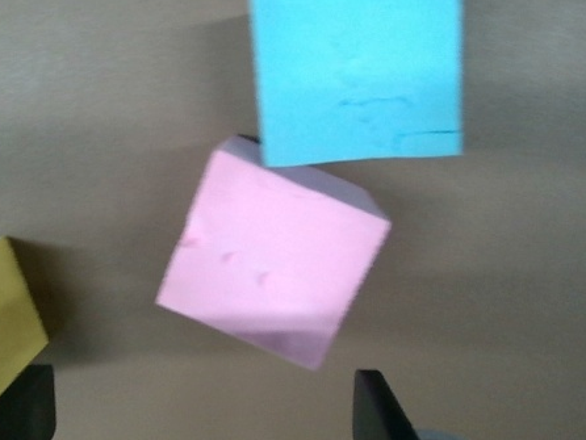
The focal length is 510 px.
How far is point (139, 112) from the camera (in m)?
0.227
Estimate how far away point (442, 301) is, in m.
0.229
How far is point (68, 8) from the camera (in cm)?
22.1
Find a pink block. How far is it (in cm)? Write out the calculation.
Pixel: (272, 272)
Edge pixels: (188, 215), (358, 289)
Span in the image = √((358 − 188)² + (289 − 215)²) = 185 px
Real span ≈ 6.3 cm
Depth = focal length × real span / span in the image = 510 × 6.3 / 185 = 17.4 cm
